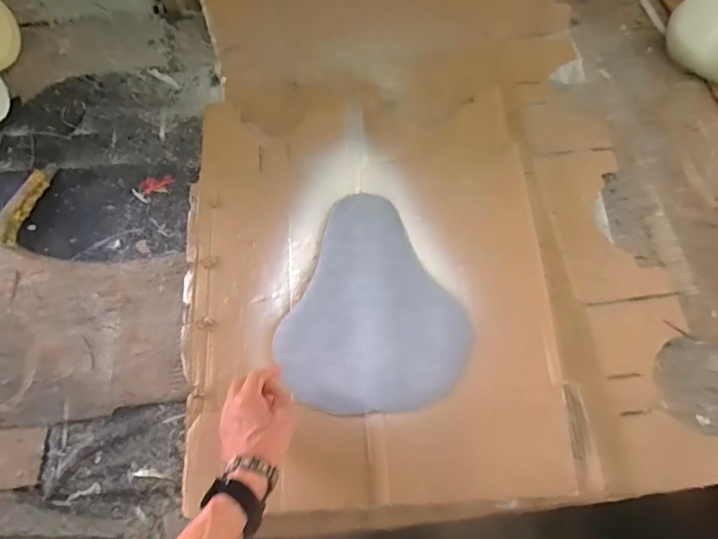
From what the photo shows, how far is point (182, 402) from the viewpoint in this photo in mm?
674

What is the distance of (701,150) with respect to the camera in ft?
2.68

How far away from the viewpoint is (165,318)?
706 millimetres

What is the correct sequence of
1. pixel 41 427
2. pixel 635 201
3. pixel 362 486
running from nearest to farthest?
pixel 362 486, pixel 41 427, pixel 635 201

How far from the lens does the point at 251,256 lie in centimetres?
73.1

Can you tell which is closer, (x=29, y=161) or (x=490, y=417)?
(x=490, y=417)

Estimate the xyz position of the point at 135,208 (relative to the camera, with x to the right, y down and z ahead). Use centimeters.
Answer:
(-34.8, -9.4, 77.5)

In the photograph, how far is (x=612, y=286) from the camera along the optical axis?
2.241ft

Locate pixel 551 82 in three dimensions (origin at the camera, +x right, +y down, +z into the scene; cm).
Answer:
(32.7, -31.8, 84.8)

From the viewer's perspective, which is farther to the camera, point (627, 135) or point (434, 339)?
point (627, 135)

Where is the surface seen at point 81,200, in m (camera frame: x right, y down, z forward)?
(-0.433, -0.108, 0.779)

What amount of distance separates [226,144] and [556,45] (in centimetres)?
58.1

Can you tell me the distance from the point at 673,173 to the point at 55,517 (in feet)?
3.34

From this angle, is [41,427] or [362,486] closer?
[362,486]

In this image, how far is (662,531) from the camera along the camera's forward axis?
4.054 ft

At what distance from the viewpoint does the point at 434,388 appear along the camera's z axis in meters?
0.63

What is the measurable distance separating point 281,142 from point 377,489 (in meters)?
0.52

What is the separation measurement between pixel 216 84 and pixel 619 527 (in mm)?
1392

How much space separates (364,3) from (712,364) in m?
0.74

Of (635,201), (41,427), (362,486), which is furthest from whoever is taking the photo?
(635,201)

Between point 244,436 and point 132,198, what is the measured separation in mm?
448

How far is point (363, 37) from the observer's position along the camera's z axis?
845mm

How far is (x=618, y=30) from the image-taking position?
90.2 centimetres
